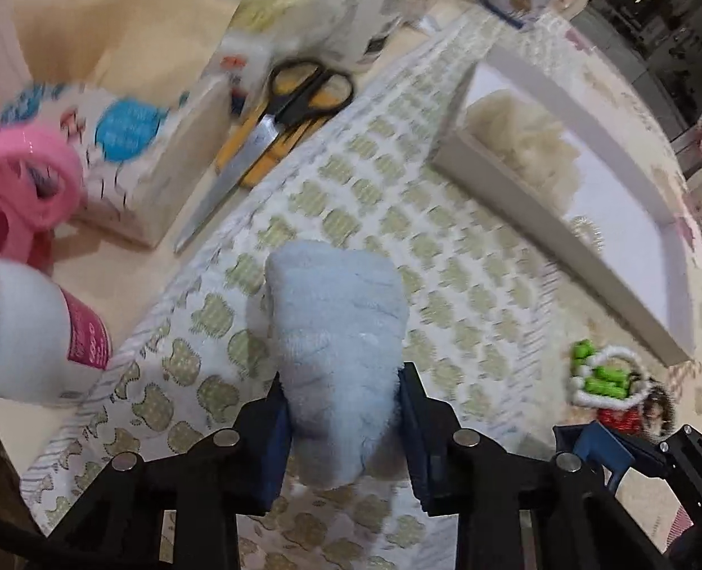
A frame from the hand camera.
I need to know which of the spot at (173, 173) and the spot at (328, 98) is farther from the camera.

the spot at (328, 98)

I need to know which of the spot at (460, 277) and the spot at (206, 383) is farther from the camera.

the spot at (460, 277)

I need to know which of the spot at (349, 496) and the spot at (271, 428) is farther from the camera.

the spot at (349, 496)

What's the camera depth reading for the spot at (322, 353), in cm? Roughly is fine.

10 cm

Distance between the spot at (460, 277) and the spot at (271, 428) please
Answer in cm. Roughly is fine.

14 cm

